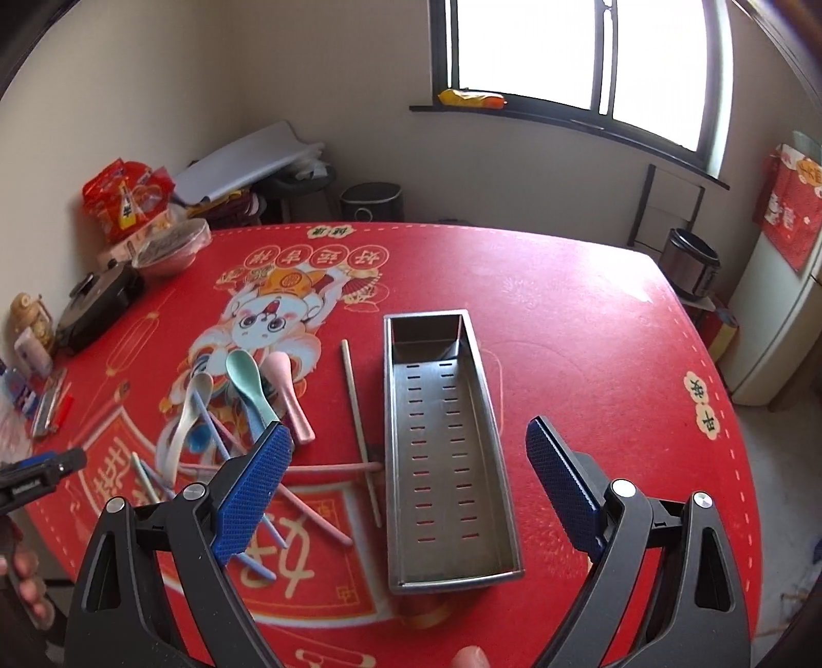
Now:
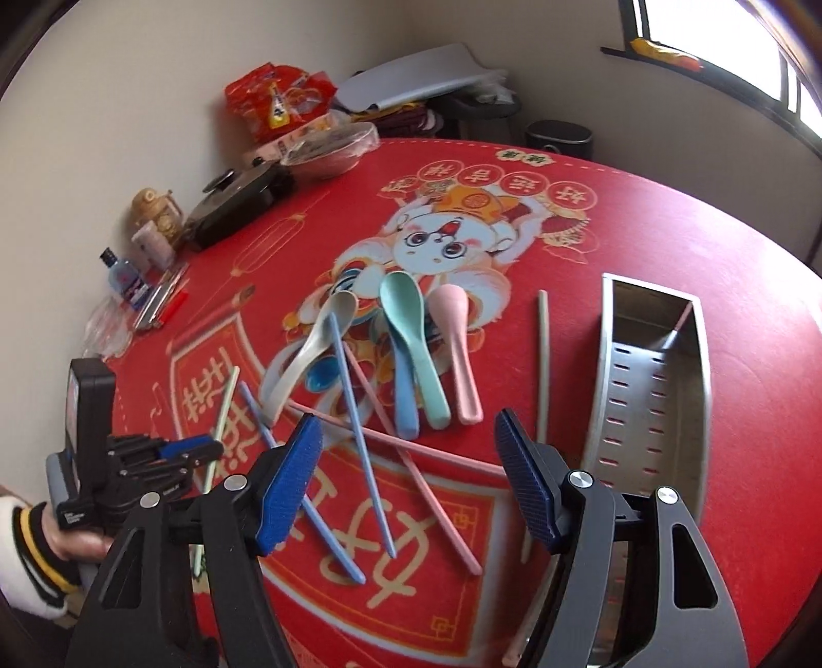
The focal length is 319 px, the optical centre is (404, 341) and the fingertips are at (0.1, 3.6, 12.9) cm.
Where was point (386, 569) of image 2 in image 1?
[286, 563]
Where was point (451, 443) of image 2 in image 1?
[302, 459]
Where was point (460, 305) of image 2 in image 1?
[284, 365]
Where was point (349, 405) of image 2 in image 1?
[223, 454]
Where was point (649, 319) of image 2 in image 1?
[433, 338]
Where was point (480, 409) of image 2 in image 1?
[312, 432]
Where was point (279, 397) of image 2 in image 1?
[172, 464]
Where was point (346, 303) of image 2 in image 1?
[203, 382]
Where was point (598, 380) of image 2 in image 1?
[385, 392]
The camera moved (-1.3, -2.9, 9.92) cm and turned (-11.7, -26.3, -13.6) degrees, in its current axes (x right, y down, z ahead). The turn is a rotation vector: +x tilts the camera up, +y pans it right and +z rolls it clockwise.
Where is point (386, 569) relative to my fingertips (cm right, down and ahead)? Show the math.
Same point in image 1: (286, 563)
Lens distortion: large, but it mostly cancels out here
Corrected for the turn = (286, 563) rotated by (11.7, 26.3, 13.6) degrees = (407, 453)
Parallax in y = 453 - 569 = -116 px
Pixels from centre = 453 - 341 = 112 px
Depth = (focal length * move down - pixels from centre * move ahead) / parallax = (319 * (-2.9) - 112 * 9.92) / (-116) = (-925.1 - 1111.04) / (-116) = -2036.14 / (-116) = 17.6 cm
Right of the camera: about -1.3 cm
Down from the camera: about 15.5 cm
Offset = (right, down, depth) - fingertips = (-1.3, 15.5, 17.6) - (0.1, 3.6, 12.9) = (-1.4, 11.9, 4.7) cm
Between the fingers? no
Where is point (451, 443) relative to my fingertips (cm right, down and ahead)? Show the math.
Same point in image 1: (302, 459)
Lens distortion: too large to triangulate
Depth by eye: about 21.9 cm
Right of the camera: about 3.4 cm
Down from the camera: about 7.3 cm
Offset = (right, down, depth) - fingertips = (3.4, 7.3, 21.9) - (0.1, 3.6, 12.9) = (3.3, 3.7, 9.0) cm
Between the fingers? no
